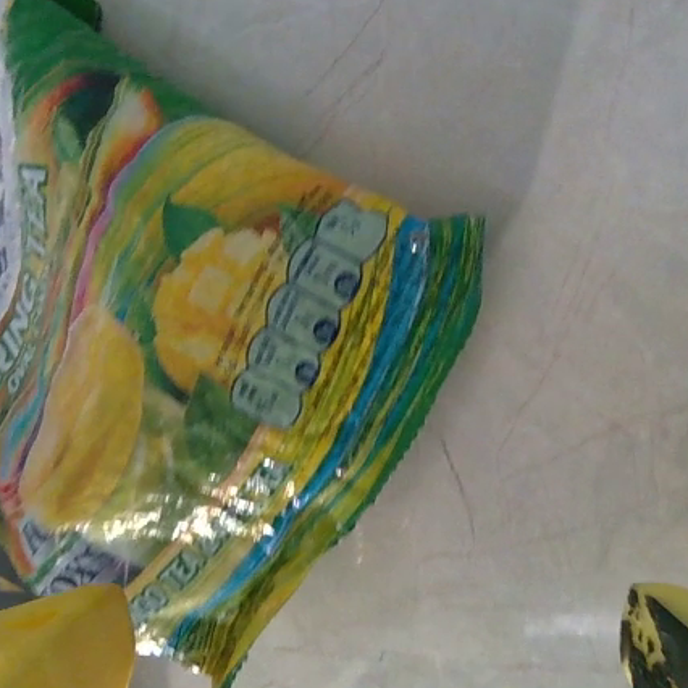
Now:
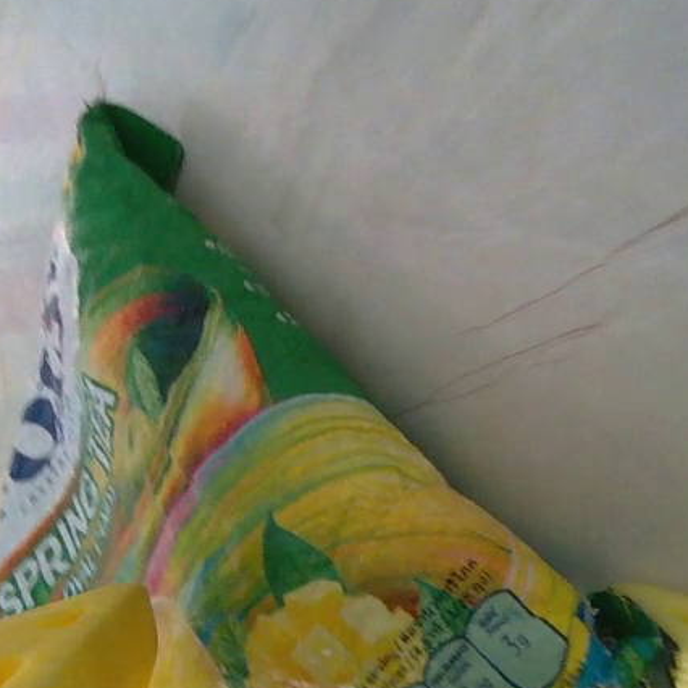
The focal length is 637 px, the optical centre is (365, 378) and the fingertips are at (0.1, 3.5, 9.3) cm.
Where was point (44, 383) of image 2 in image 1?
out of view
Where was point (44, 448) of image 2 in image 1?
out of view
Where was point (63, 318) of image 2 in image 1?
[1, 132]
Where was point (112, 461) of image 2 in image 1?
[45, 238]
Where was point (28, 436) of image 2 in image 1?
out of view
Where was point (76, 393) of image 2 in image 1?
[15, 197]
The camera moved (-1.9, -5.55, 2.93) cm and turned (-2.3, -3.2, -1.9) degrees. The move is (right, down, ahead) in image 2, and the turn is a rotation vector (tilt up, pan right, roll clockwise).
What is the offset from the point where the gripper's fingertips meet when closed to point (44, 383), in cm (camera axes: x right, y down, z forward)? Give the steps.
Same point in image 1: out of view, so can't triangulate
Estimated depth ~ 13.4 cm
Right of the camera = (x - centre x) * depth / focal length = (44 - 365) * 13.4 / 637 = -6.8 cm
Down from the camera = (y - centre y) * depth / focal length = (383 - 378) * 13.4 / 637 = 0.1 cm
Offset = (right, down, depth) - fingertips = (-6.8, 0.1, 13.4) - (0.1, 3.5, 9.3) = (-6.9, -3.4, 4.1) cm
Between the fingers? no
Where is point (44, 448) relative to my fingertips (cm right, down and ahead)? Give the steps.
Same point in image 1: out of view, so can't triangulate
Estimated depth ~ 13.5 cm
Right of the camera = (x - centre x) * depth / focal length = (44 - 365) * 13.5 / 637 = -6.8 cm
Down from the camera = (y - centre y) * depth / focal length = (448 - 378) * 13.5 / 637 = 1.5 cm
Offset = (right, down, depth) - fingertips = (-6.8, 1.5, 13.5) - (0.1, 3.5, 9.3) = (-6.9, -2.0, 4.2) cm
Between the fingers? no
